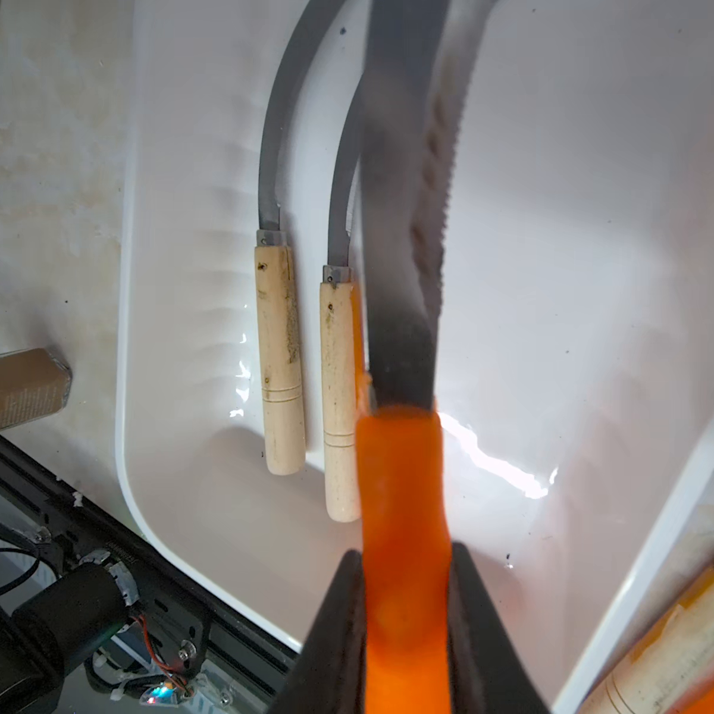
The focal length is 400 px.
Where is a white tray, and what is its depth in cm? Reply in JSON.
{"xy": [661, 125], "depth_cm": 16.5}
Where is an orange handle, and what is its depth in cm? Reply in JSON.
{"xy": [400, 435], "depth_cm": 7.5}
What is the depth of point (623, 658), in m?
0.210
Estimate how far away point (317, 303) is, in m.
0.239
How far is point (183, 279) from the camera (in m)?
0.218
